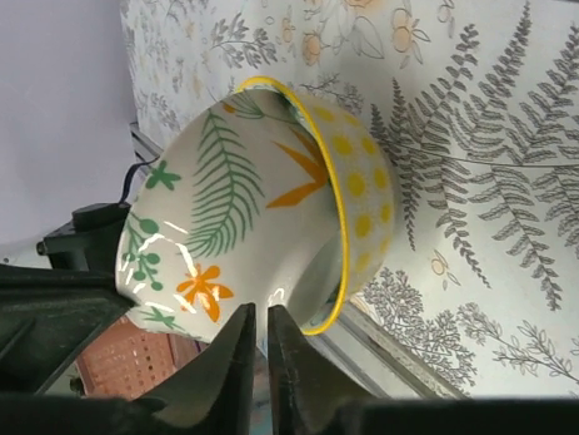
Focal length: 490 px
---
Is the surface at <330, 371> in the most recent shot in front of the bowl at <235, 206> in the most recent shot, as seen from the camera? yes
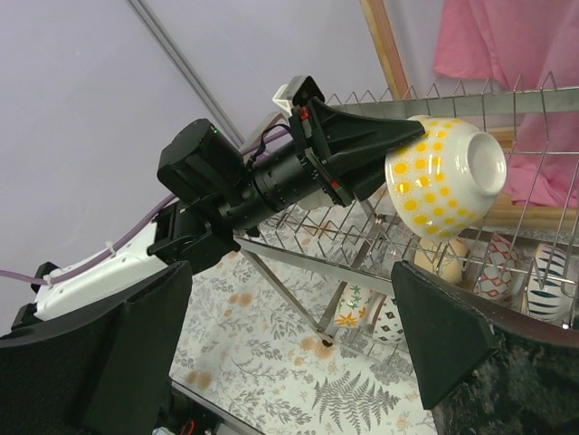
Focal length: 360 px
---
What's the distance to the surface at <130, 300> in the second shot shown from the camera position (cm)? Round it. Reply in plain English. The surface at <130, 300> in the second shot shown sits 10 centimetres from the camera.
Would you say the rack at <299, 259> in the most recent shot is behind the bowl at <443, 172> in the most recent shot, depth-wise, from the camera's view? yes
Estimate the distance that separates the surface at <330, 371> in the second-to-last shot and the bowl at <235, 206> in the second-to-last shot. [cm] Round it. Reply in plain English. The direct distance between the surface at <330, 371> in the second-to-last shot and the bowl at <235, 206> in the second-to-last shot works out to 10 centimetres.
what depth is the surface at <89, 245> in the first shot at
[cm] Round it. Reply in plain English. Relative to the camera, the surface at <89, 245> in the first shot sits at a depth of 42 centimetres.
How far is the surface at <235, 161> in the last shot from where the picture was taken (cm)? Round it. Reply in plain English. Along the camera's viewing axis, the surface at <235, 161> in the last shot is 32 centimetres out.
